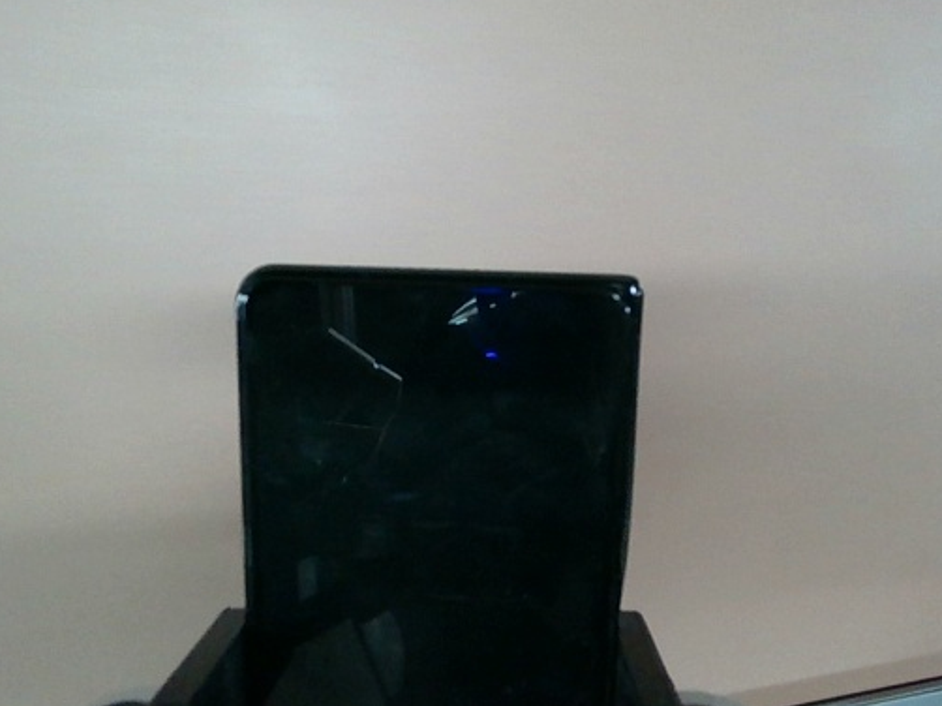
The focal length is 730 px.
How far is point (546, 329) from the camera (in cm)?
12.3
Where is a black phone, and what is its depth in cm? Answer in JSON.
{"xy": [440, 415], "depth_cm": 12.7}
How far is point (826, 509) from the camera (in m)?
0.385
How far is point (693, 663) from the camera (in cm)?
39.8
